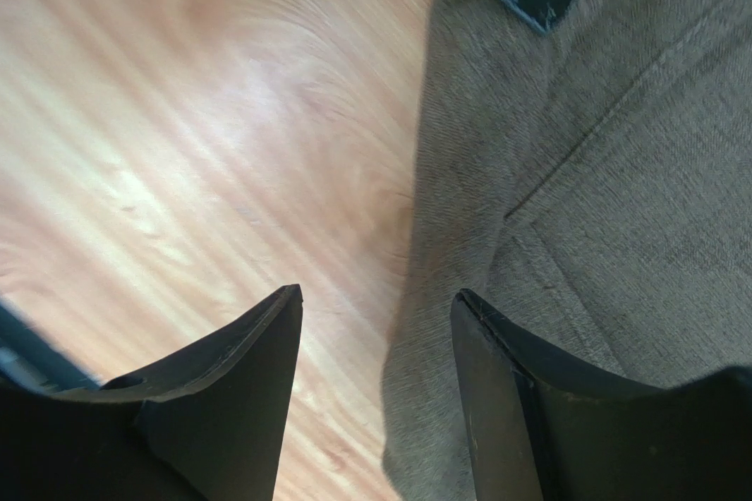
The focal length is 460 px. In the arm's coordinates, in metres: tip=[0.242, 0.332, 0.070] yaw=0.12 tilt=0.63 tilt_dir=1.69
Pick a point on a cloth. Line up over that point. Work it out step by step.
Cloth: at (624, 209)
Going straight down, the gripper lands at: (375, 254)
Error right in the picture ≈ 0.106 m
Error up in the picture ≈ 0.019 m
Picture right, in the arm's axes = (cos(yaw), sin(yaw)) = (cos(0.12), sin(0.12)) = (0.993, 0.120)
Picture up, in the arm's axes = (-sin(yaw), cos(yaw)) = (-0.120, 0.993)
Move = error right · picture right + error up · picture up = 0.106 · (0.993, 0.120) + 0.019 · (-0.120, 0.993) = (0.103, 0.032) m
Target = tip + move = (0.242, 0.332) + (0.103, 0.032) = (0.345, 0.364) m
Length of the move = √(0.103² + 0.032²) = 0.108 m
Already lined up (within 0.02 m)? 0.108 ≥ 0.02, so no
